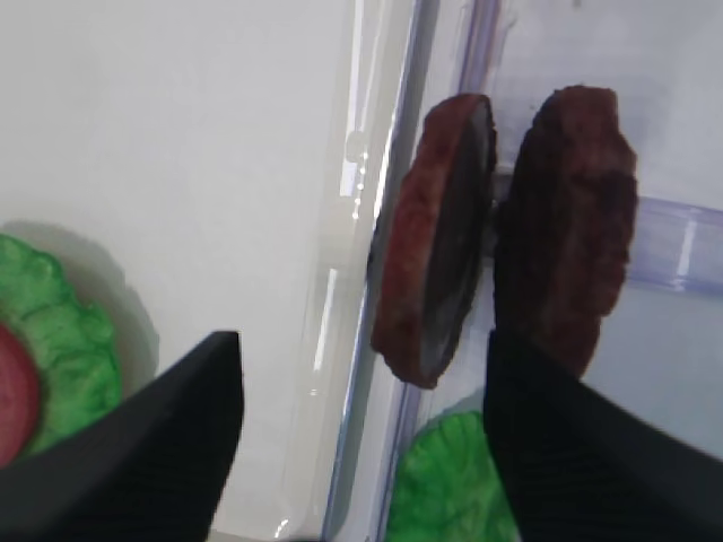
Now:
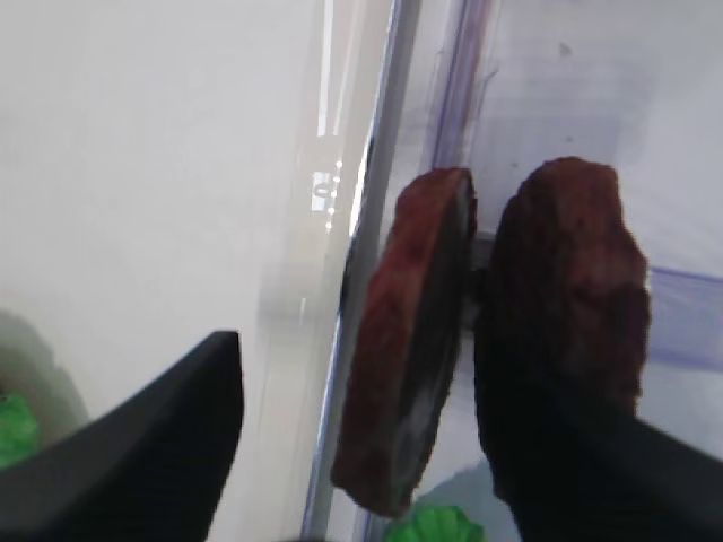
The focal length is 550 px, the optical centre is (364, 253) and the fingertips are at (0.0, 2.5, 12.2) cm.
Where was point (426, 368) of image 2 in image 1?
[449, 262]
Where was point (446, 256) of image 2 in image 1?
[468, 165]
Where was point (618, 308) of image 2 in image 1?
[609, 191]
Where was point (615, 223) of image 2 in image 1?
[610, 128]
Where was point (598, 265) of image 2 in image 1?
[592, 156]
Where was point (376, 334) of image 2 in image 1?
[407, 218]
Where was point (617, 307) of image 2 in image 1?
[608, 190]
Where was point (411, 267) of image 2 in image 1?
[438, 164]
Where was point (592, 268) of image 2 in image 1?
[588, 158]
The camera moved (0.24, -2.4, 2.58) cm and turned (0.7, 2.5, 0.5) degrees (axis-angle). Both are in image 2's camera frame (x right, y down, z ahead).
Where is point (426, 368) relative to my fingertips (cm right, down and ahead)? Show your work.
Same point in image 1: (449, 262)
Lens distortion: small
With the camera's turn undone = (449, 262) rotated by (-0.7, -2.5, -0.5) degrees = (425, 268)
Parallax in y = 268 - 368 = -100 px
Pixels from centre = 268 - 253 = 15 px
Depth = (focal length * move down - pixels from centre * move ahead) / parallax = (550 * (-2.4) - 15 * 2.58) / (-100) = (-1320 - 38.7) / (-100) = -1358.7 / (-100) = 13.6 cm
Right of the camera = (x - centre x) * depth / focal length = (426 - 364) * 13.6 / 550 = 1.5 cm
Down from the camera = (y - centre y) * depth / focal length = (368 - 253) * 13.6 / 550 = 2.8 cm
From the fingertips = (right, down, depth) - fingertips = (1.5, 2.8, 13.6) - (0.0, 2.5, 12.2) = (1.5, 0.3, 1.4) cm
Between the fingers? maybe
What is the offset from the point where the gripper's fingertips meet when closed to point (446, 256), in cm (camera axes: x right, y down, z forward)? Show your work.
Same point in image 1: (468, 165)
Lens distortion: small
With the camera's turn undone = (468, 165) rotated by (-0.7, -2.5, -0.5) degrees = (442, 172)
Parallax in y = 172 - 256 = -84 px
Pixels from centre = 172 - 253 = -81 px
Depth = (focal length * move down - pixels from centre * move ahead) / parallax = (550 * (-2.4) - (-81) * 2.58) / (-84) = (-1320 - (-208.98)) / (-84) = -1111.02 / (-84) = 13.2 cm
Right of the camera = (x - centre x) * depth / focal length = (446 - 364) * 13.2 / 550 = 2.0 cm
Down from the camera = (y - centre y) * depth / focal length = (256 - 253) * 13.2 / 550 = 0.1 cm
From the fingertips = (right, down, depth) - fingertips = (2.0, 0.1, 13.2) - (0.0, 2.5, 12.2) = (2.0, -2.4, 1.0) cm
Between the fingers? no
